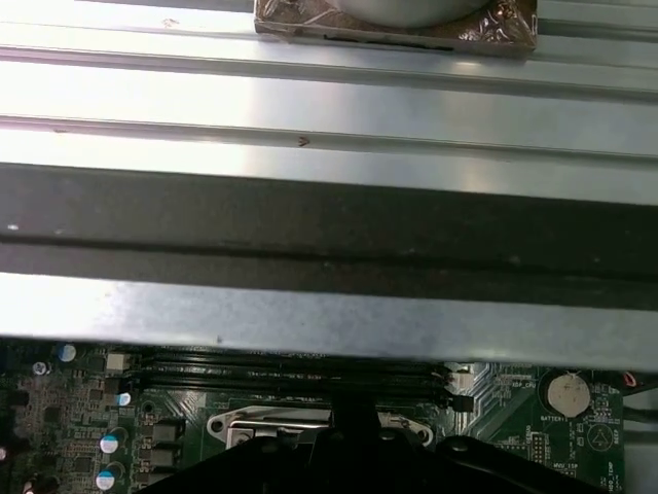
is the camera less than 10 inches away from the coin battery at (564, 389)
Return a boolean.
true
I'd like to know the distance between the coin battery at (564, 389) and the cpu cover at (258, 422). Report lengths in inches. Leave out the unit.
5.5
Depth check: is the case at (329, 206) in front of the surface at (168, 382) from the camera's point of view? Return a boolean.
true
At what distance from the camera does the cpu cover at (258, 422) appear? Report lengths in inches. Leave out the unit.
7.2
Does the surface at (380, 377) fall at a range of less than 5 inches from the camera? Return a boolean.
false
Tell which is farther away: the surface at (405, 410) or the surface at (254, 53).
surface at (254, 53)
If you stretched a string from the case at (329, 206) straight to the surface at (550, 462), how long would it be? Report lengths in inches. Leave out the unit.
8.0
